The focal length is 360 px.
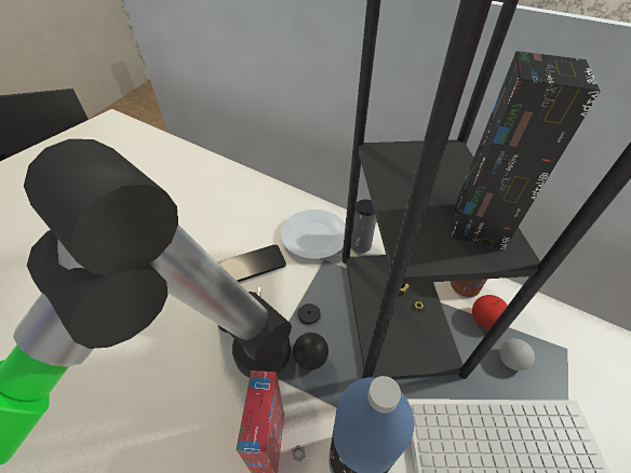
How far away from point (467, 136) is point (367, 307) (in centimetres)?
37.9

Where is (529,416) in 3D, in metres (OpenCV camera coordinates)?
(0.365, 0.306, 0.605)

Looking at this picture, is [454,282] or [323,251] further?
[323,251]

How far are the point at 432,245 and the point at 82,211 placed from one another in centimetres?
37.5

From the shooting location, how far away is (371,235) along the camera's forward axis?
82.9cm

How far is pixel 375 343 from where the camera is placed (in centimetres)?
53.0

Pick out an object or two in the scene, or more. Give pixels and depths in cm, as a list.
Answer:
- bottle (368,433): 36.4 cm
- can (363,226): 79.7 cm
- ball (310,351): 62.9 cm
- box (522,144): 35.0 cm

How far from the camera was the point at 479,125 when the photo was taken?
83.9 centimetres

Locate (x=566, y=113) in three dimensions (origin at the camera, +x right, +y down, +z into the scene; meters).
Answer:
(0.225, -0.110, 0.319)

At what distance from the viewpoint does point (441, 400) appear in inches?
24.49

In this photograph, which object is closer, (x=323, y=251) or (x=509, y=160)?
(x=509, y=160)

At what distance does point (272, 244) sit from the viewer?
2.910 ft

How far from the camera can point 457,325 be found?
73.5 centimetres

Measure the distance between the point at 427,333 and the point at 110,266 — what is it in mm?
598

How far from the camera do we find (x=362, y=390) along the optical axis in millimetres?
382

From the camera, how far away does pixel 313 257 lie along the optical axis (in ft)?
2.740

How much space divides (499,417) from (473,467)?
0.314ft
